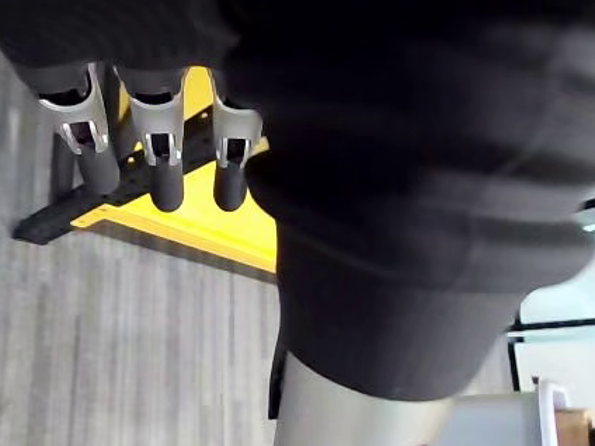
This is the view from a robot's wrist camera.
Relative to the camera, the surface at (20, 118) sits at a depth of 24.3 inches.
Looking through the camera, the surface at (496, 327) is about 3.1 inches away.
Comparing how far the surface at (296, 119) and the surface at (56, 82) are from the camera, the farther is the surface at (56, 82).
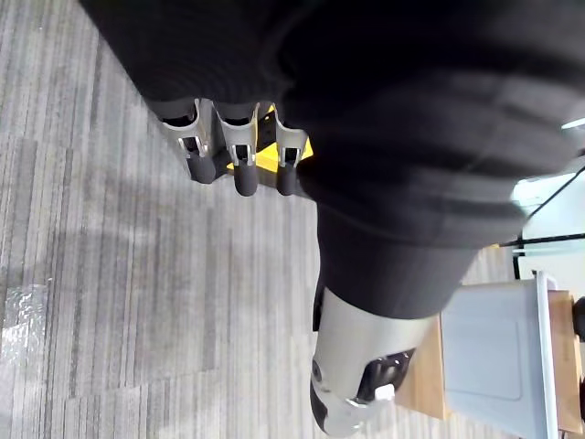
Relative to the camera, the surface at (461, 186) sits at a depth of 2.4 inches.
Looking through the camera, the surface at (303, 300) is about 31.8 inches away.
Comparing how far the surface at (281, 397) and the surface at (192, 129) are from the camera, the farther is the surface at (281, 397).
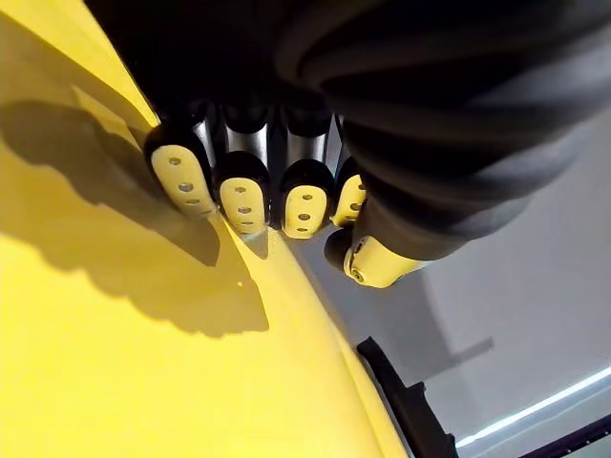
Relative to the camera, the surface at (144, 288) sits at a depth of 2.7 inches.
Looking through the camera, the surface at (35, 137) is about 3.3 inches away.
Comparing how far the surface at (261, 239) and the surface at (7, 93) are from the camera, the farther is the surface at (261, 239).
